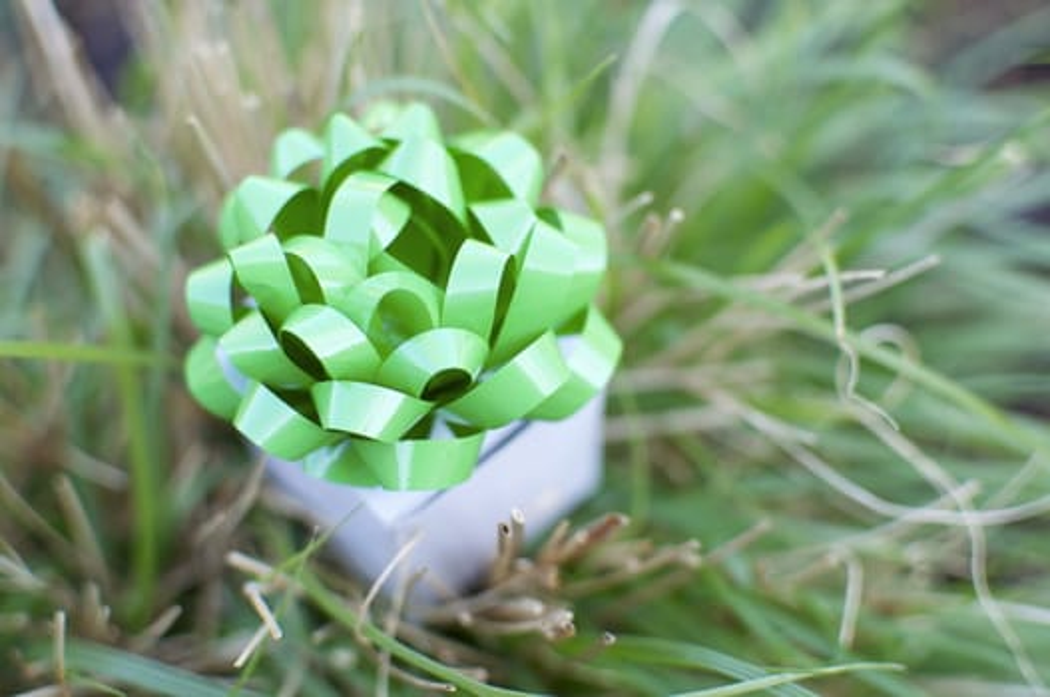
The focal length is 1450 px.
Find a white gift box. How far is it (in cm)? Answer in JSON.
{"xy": [459, 510], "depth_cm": 27.3}
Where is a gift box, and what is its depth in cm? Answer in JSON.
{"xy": [409, 339], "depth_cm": 23.9}
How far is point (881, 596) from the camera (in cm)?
31.7
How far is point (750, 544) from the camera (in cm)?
32.1
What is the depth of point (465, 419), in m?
0.247
